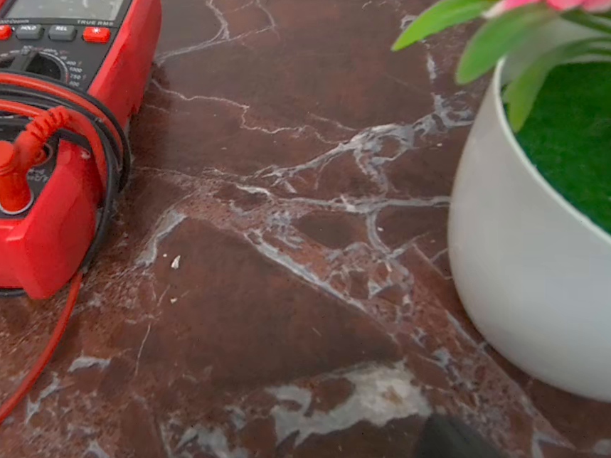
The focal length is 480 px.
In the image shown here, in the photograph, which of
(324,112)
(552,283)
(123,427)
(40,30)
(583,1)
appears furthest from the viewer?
(324,112)

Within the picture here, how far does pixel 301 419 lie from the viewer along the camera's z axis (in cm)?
17.3

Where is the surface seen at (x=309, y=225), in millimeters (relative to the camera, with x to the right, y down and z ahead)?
(-1, -2, 214)

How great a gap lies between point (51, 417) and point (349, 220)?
0.447 ft

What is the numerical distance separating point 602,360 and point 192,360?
0.12 metres

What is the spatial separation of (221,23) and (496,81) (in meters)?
0.20

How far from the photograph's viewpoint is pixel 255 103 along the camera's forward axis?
0.25m

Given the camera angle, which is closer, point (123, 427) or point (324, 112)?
point (123, 427)

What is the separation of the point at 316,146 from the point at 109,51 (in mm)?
106

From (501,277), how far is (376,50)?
16.6 cm

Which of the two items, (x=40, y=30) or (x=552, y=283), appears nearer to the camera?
(x=552, y=283)

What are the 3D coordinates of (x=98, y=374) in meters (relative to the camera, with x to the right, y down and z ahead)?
(-0.075, 0.049, 0.168)

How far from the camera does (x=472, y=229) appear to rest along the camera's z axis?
0.16 metres

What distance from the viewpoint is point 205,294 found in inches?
7.48

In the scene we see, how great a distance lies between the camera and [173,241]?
0.20 meters

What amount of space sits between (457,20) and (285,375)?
11.9 cm

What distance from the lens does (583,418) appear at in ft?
0.62

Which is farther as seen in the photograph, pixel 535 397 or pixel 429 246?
pixel 429 246

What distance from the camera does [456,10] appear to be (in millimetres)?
116

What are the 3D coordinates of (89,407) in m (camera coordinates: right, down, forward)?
(-0.075, 0.058, 0.162)

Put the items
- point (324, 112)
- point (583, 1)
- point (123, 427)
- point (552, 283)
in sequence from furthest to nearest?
point (324, 112) > point (123, 427) > point (552, 283) > point (583, 1)

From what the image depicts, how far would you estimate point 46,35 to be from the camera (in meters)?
0.19

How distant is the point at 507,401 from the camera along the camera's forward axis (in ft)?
0.61
